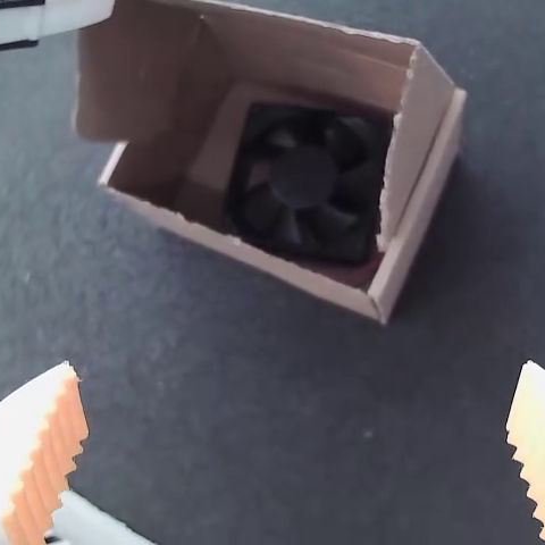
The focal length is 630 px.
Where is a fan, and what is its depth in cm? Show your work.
Position in the image: (305, 186)
Endpoints: (295, 255), (316, 109)
Apparent size = √((316 − 295)² + (255 − 109)²) = 148 px
Actual size ≈ 9.6 cm
Distance = focal length × actual size / apparent size = 630 × 9.6 / 148 = 40.9 cm
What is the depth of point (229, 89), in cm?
43.5
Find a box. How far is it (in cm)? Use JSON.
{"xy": [174, 70], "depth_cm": 35.7}
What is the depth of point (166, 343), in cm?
41.2
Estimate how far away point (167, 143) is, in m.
0.39
